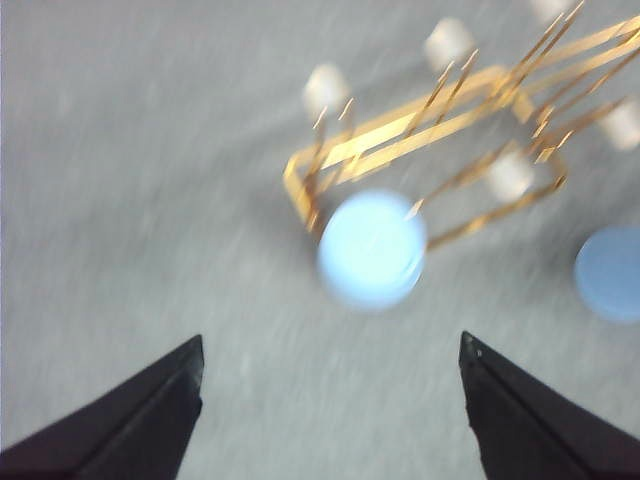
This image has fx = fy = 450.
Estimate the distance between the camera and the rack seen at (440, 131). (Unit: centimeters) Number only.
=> 43.1
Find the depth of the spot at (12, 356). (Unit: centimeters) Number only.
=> 39.1
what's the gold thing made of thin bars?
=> a wire rack
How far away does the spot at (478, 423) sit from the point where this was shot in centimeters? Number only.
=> 11.0
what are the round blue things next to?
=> they're next to the gold wire rack.
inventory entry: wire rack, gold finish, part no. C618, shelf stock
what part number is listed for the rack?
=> C618
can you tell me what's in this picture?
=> it's a blurry view of a grey surface with a metal wire frame that has pale tips, a couple of round coloured things near it, and two dark gripper fingers at the bottom edge.
